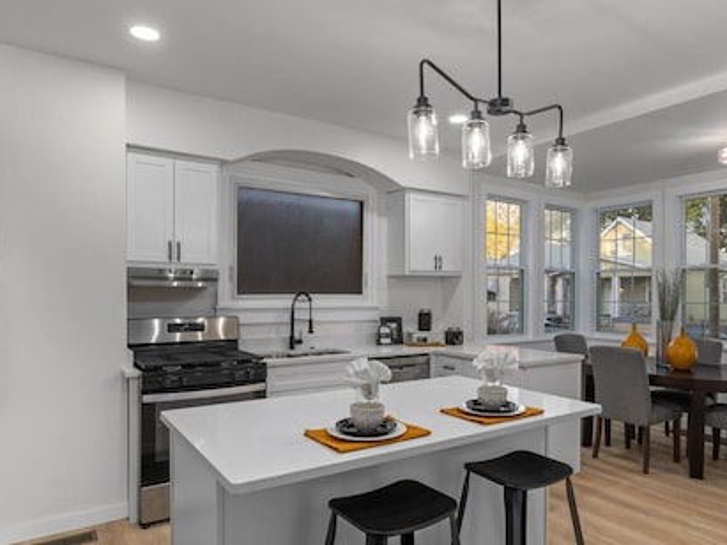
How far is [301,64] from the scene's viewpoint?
3.13 meters

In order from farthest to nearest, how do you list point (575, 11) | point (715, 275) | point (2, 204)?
point (715, 275) → point (2, 204) → point (575, 11)

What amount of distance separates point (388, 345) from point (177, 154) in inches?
88.3

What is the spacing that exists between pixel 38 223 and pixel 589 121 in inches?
142

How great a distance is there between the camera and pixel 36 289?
2.98 m

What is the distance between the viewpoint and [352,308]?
15.4ft

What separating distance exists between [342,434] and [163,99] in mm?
2721

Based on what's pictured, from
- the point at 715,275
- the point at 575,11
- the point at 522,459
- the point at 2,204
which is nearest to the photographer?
the point at 522,459

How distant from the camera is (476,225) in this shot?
520 cm

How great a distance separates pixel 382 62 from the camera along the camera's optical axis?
10.1 ft

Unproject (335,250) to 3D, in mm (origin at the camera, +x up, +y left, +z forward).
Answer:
(182, 237, 4633)

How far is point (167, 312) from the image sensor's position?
377 cm

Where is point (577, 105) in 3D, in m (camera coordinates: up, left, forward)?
(1.14, -1.47, 3.62)

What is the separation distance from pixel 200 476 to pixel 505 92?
114 inches

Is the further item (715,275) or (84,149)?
(715,275)

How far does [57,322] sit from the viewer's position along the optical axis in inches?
119

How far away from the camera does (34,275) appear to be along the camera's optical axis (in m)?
2.99

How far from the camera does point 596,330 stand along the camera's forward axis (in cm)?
600

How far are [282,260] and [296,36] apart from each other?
1.96 meters

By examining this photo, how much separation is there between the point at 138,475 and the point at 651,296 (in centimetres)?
502

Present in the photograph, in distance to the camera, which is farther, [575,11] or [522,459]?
[575,11]

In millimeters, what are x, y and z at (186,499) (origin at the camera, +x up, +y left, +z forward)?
(-784, 604, 1815)

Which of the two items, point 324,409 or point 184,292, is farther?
point 184,292
